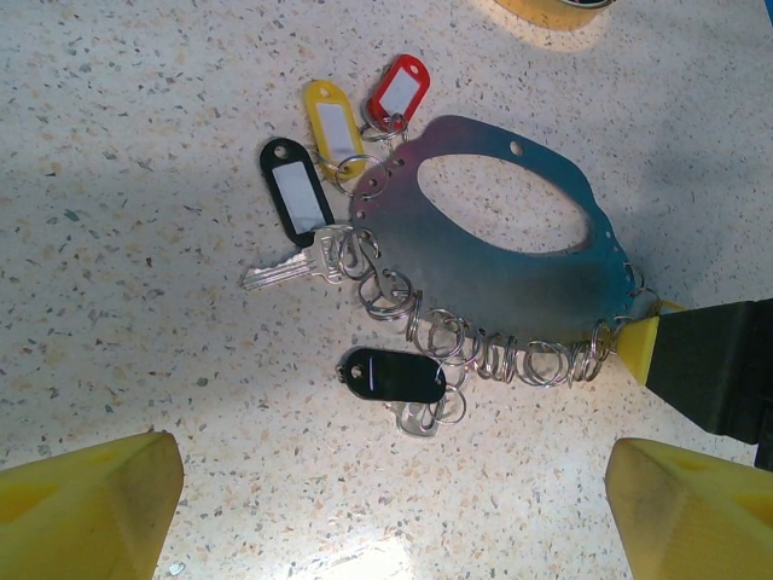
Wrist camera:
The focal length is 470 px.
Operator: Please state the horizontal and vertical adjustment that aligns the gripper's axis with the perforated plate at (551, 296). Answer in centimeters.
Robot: Right: 8.5 centimeters, down: 4.6 centimeters
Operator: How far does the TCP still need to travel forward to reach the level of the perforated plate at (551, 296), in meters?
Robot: 0.158 meters
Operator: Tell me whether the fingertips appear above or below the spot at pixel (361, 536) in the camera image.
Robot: Above
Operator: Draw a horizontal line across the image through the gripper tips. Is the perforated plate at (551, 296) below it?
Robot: No
